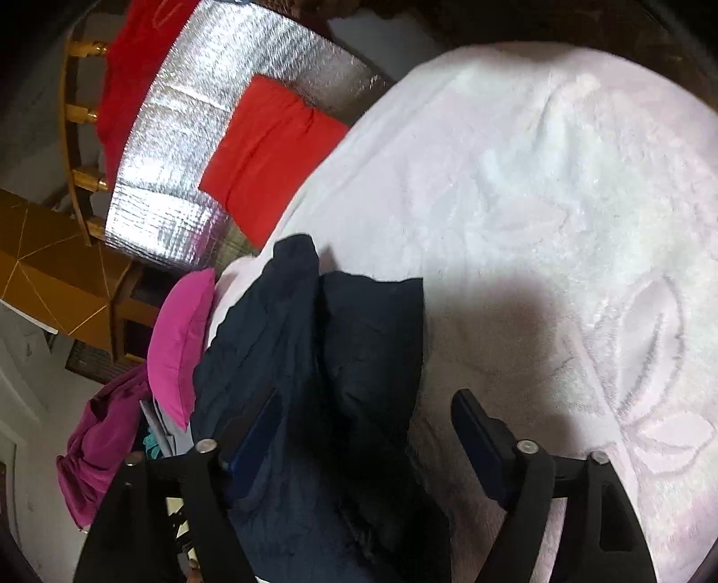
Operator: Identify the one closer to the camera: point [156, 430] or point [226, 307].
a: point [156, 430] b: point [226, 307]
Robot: b
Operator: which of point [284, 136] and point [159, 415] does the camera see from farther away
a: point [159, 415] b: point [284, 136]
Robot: a
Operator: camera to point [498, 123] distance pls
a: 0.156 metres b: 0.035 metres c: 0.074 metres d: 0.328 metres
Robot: a
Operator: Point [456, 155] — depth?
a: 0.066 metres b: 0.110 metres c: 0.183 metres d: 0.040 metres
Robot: c
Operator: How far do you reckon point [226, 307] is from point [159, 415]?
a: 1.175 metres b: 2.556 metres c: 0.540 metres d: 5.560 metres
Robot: c
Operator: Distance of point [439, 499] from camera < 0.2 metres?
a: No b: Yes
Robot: b
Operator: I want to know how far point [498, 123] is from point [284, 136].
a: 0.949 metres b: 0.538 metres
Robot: b
